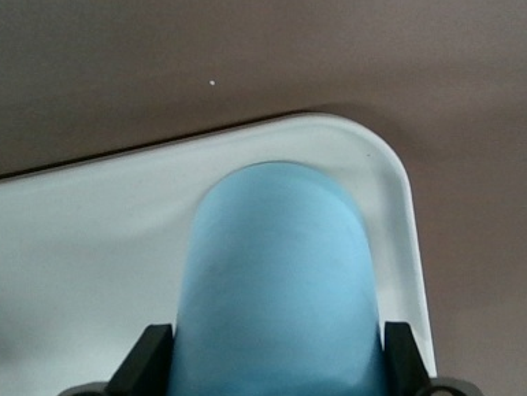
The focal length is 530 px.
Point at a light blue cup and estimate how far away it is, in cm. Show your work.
Pixel: (273, 289)
Edge pixels: (177, 315), (378, 315)
Size in pixels = 378 - 177 = 201 px
True size ~ 5.6 cm
Distance from the camera = focal length * true size / size in pixels = 530 * 5.6 / 201 = 14.8 cm
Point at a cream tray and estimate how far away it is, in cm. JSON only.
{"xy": [34, 250], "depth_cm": 19.4}
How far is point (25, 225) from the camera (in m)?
0.190
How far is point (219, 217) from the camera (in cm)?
17.1
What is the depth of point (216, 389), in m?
0.119
